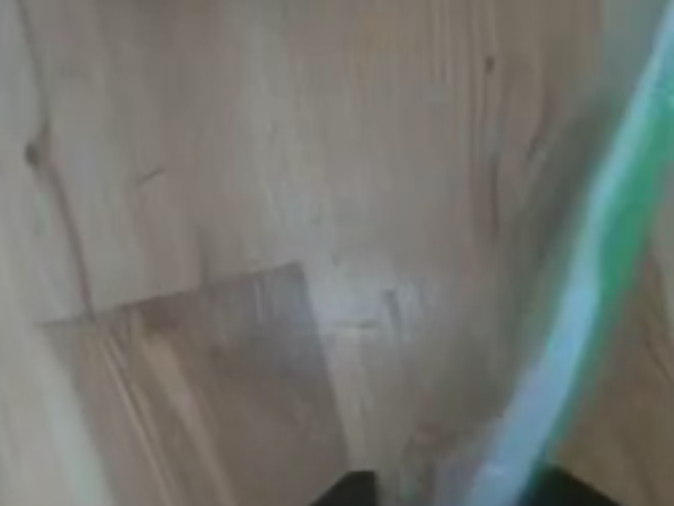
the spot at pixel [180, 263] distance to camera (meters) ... 0.116
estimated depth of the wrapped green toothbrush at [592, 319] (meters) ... 0.101
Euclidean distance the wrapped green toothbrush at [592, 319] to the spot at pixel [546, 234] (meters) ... 0.011
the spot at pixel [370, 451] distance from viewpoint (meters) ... 0.109
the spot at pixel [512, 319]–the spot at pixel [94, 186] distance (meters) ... 0.058
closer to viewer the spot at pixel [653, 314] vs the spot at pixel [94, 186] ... spot at pixel [653, 314]
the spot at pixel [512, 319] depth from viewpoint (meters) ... 0.104
